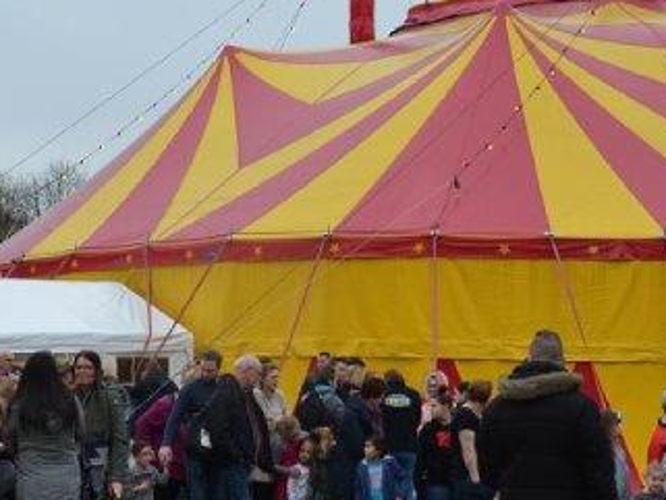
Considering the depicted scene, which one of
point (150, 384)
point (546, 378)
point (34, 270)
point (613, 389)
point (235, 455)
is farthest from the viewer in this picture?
point (34, 270)

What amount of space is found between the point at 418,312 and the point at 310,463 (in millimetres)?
5003

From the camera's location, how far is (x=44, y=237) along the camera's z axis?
1770 cm

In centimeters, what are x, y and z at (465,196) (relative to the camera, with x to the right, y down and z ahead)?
(136, -55, 1488)

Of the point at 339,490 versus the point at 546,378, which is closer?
the point at 546,378

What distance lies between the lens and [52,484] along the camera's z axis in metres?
6.69

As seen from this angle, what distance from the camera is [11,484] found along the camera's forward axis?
25.8 ft

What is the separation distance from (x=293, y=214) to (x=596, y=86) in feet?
12.9

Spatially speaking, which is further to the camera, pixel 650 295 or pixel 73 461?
pixel 650 295

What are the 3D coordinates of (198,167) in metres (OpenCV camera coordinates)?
(-1.62, -0.99, 17.41)

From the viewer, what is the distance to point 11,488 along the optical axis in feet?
25.9

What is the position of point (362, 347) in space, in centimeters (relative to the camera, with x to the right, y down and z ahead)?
(29, 97, 1451)

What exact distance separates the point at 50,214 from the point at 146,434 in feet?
29.0

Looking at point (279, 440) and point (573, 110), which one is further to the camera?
point (573, 110)

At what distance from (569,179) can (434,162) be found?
145cm

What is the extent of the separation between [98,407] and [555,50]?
430 inches

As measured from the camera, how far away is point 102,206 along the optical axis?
17746 millimetres

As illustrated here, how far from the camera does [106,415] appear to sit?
734cm

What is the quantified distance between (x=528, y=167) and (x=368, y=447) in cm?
637

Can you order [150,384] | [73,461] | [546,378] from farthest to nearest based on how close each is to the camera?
[150,384] > [73,461] > [546,378]

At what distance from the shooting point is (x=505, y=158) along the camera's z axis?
15.3 m

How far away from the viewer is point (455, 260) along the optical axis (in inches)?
561

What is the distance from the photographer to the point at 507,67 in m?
16.6
